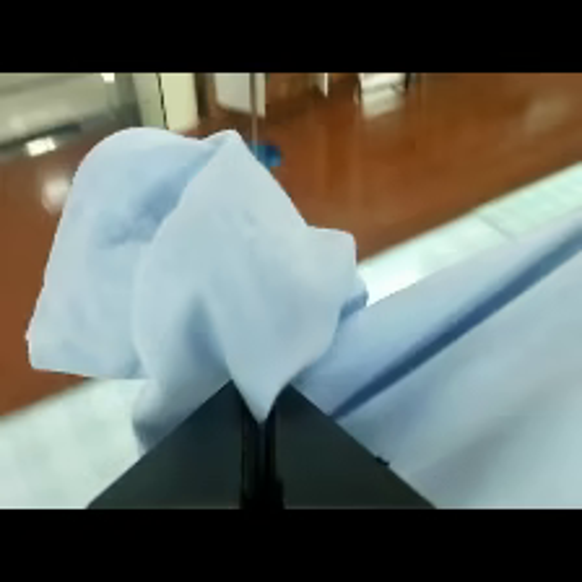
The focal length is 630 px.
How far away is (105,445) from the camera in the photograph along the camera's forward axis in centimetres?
76.7

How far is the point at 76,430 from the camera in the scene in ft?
2.56

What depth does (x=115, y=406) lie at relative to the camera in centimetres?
80.5

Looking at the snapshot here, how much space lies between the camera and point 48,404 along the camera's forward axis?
805 millimetres

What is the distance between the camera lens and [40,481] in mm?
732

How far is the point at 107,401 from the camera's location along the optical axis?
0.81 metres

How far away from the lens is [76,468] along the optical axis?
744 mm

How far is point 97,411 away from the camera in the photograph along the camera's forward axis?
0.80 meters

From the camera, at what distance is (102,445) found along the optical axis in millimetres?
767

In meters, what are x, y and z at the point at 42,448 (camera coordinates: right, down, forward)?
(-0.279, 0.180, 0.762)
